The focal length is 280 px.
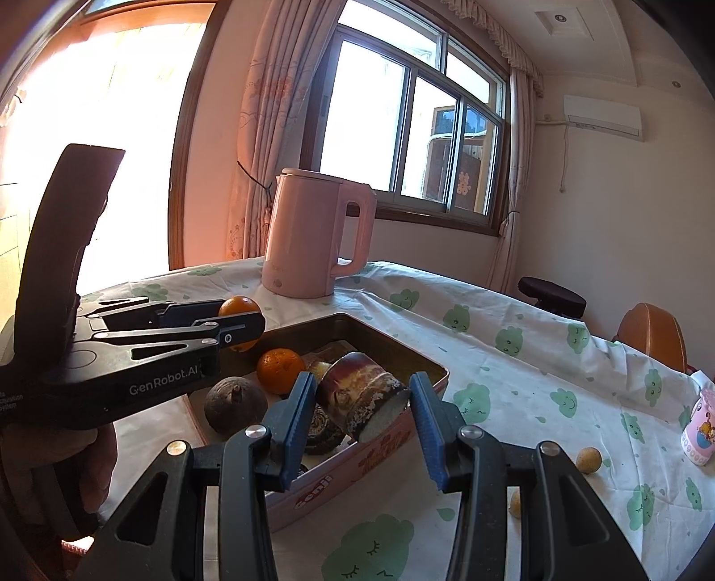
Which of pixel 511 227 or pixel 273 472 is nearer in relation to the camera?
pixel 273 472

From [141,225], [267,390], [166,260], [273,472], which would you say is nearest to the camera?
[273,472]

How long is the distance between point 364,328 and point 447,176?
179.1 cm

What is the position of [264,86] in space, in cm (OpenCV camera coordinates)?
(-35.6, -82.0, 72.4)

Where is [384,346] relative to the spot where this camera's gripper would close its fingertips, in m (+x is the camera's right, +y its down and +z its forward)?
(0.024, 0.004, 0.155)

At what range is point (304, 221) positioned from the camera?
1.383 ft

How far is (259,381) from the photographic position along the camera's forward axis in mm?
229

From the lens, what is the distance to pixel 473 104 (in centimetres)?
151.1

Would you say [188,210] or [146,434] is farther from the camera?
[188,210]

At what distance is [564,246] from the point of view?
1864mm

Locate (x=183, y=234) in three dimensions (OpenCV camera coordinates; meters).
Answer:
(-0.702, -0.290, 0.898)

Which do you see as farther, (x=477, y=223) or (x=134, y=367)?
(x=477, y=223)

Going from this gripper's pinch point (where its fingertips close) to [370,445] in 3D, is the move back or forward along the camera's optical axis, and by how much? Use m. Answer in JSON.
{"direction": "forward", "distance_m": 0.027}

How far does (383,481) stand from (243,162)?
105.9 centimetres

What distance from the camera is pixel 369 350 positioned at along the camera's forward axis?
0.994 ft

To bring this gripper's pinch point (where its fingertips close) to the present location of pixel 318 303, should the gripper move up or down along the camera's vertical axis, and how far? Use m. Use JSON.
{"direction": "up", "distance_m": 0.044}

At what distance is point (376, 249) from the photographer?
1459 millimetres

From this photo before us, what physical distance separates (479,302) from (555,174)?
238.5 centimetres

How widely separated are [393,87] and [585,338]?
5.259 ft

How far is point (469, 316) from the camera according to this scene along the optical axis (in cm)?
41.0

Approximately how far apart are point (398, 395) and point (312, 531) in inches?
4.34

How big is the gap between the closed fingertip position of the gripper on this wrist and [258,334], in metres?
0.08

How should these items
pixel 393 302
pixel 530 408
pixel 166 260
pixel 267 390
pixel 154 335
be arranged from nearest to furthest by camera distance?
pixel 154 335 < pixel 267 390 < pixel 530 408 < pixel 393 302 < pixel 166 260

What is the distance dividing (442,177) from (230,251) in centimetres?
147.2

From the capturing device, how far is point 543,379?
1.003 feet

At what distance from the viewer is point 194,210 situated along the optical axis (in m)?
0.88

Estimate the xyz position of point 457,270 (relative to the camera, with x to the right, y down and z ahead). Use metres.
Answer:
(0.725, -0.279, 1.951)
